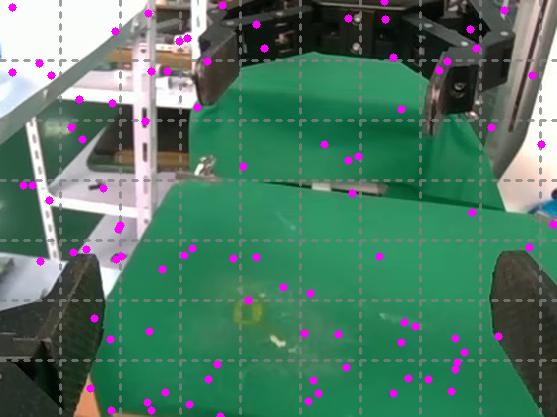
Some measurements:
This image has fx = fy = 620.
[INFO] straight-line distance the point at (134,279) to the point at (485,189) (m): 0.8
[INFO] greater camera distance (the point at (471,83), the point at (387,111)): point at (387,111)
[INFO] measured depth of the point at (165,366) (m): 0.6
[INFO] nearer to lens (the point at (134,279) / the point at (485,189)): point at (134,279)
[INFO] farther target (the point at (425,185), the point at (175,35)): point at (175,35)
